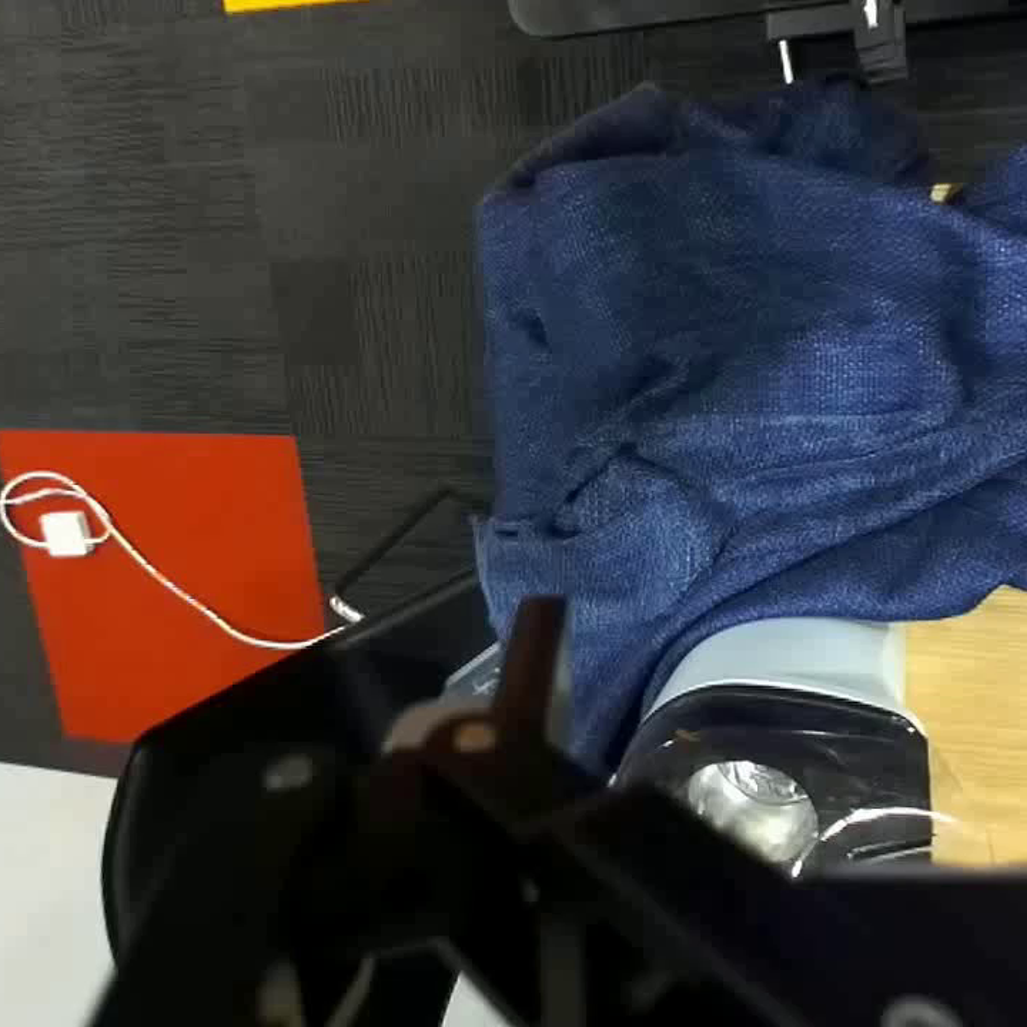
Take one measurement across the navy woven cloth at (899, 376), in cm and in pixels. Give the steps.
True size: about 32.0 cm
Edge pixels: (812, 84), (969, 608)
Apparent size = sqrt((969 - 812)^2 + (608 - 84)^2) = 547 px
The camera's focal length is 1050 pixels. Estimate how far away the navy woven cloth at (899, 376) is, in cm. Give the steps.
Depth = focal length * true size / apparent size = 1050 * 32.0 / 547 = 61.4 cm
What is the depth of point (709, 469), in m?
0.604
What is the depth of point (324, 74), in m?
1.306
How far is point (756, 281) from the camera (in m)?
0.595
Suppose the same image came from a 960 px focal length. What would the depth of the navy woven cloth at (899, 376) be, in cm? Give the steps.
Depth = focal length * true size / apparent size = 960 * 32.0 / 547 = 56.2 cm
